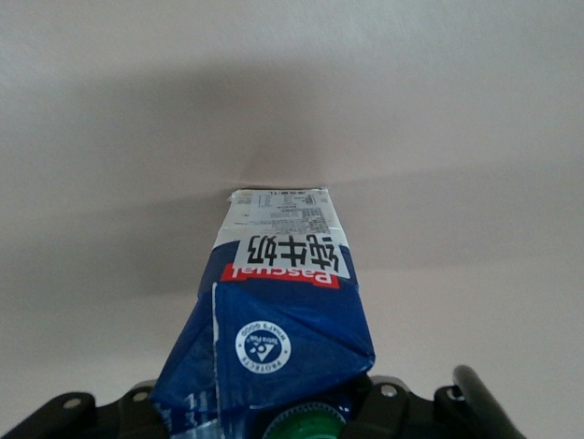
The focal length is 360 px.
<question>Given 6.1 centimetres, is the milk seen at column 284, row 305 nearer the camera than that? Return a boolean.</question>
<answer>False</answer>
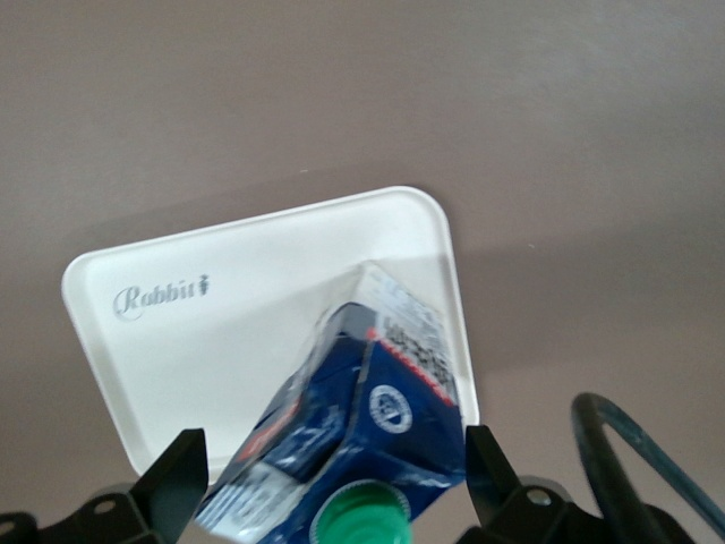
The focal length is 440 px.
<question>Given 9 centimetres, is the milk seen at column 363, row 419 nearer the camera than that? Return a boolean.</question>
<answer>False</answer>
